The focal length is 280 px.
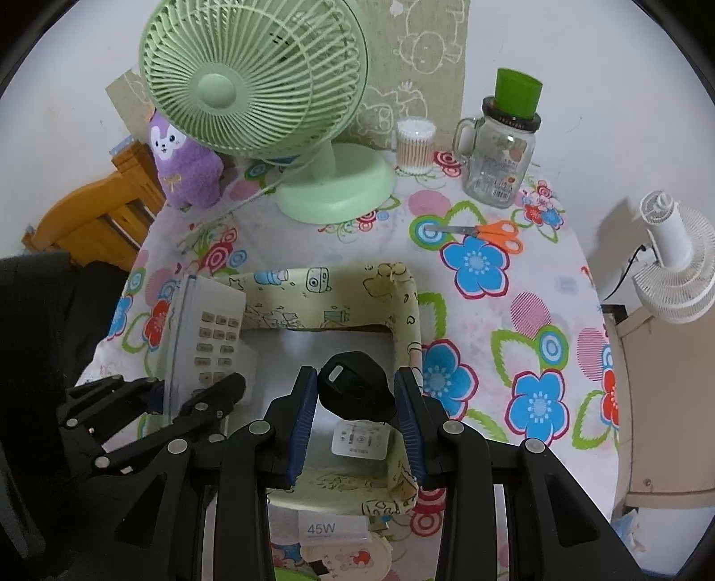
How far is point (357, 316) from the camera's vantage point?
23.2 cm

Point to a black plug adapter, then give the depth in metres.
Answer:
[355, 391], 0.115 metres

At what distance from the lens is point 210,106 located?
153mm

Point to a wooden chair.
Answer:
(90, 219)

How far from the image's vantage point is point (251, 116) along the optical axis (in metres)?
0.17

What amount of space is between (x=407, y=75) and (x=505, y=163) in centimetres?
19.3

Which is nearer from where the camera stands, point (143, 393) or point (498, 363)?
point (143, 393)

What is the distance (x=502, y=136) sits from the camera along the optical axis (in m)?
0.24

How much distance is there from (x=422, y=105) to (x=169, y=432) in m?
0.47

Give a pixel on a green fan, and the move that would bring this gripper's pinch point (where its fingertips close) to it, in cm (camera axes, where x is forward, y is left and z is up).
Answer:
(331, 188), offset (21.2, 3.3, 19.2)

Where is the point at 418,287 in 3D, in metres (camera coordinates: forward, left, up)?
(0.288, -0.067, 0.020)

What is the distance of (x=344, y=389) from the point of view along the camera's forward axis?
11.5 cm

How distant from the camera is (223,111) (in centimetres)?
16.0

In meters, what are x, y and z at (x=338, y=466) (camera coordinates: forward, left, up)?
(0.211, 0.015, -0.140)

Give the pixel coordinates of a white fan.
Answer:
(675, 259)

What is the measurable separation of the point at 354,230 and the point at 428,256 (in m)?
0.10

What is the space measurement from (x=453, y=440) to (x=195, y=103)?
0.888 feet

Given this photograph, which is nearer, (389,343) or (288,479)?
(288,479)

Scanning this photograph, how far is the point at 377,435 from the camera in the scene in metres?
0.18

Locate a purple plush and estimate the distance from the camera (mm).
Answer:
(188,166), 327 mm

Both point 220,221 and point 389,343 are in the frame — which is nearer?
point 389,343

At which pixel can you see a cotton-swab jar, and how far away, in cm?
[416,145], 32.4 cm

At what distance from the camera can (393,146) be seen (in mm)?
406
